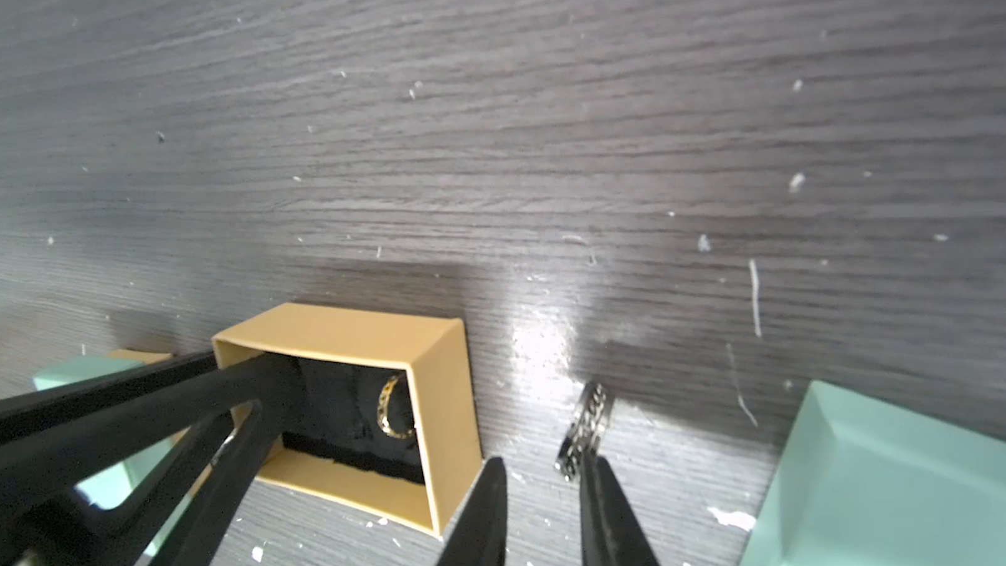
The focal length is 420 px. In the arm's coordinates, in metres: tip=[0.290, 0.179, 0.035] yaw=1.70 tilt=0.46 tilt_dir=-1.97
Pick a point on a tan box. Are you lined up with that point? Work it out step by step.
Tan box: pixel (419, 346)
Spot straight below the gripper: (582, 430)
Offset right in the image ≈ -0.042 m
Offset up in the image ≈ 0.019 m
Image right, in the arm's axes = (cos(yaw), sin(yaw)) = (cos(1.70), sin(1.70)) = (-0.129, 0.992)
Image up, in the arm's axes = (-sin(yaw), cos(yaw)) = (-0.992, -0.129)
Move = offset right · image right + offset up · image up = -0.042 · (-0.129, 0.992) + 0.019 · (-0.992, -0.129) = (-0.013, -0.044) m
Goal = tip + move = (0.290, 0.179) + (-0.013, -0.044) = (0.277, 0.135) m
Length of the move = √((-0.013)² + (-0.044)²) = 0.046 m
Lined up (within 0.02 m)? 0.046 ≥ 0.02, so no
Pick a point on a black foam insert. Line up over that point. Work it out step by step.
Black foam insert: pixel (336, 431)
Spot straight below the gripper: (582, 430)
Offset right in the image ≈ -0.081 m
Offset up in the image ≈ -0.019 m
Image right, in the arm's axes = (cos(yaw), sin(yaw)) = (cos(1.70), sin(1.70)) = (-0.129, 0.992)
Image up, in the arm's axes = (-sin(yaw), cos(yaw)) = (-0.992, -0.129)
Move = offset right · image right + offset up · image up = -0.081 · (-0.129, 0.992) + (-0.019) · (-0.992, -0.129) = (0.029, -0.078) m
Goal = tip + move = (0.290, 0.179) + (0.029, -0.078) = (0.319, 0.101) m
Length of the move = √(0.029² + (-0.078)²) = 0.083 m
Lined up before moving (within 0.02 m)? 0.083 ≥ 0.02, so no
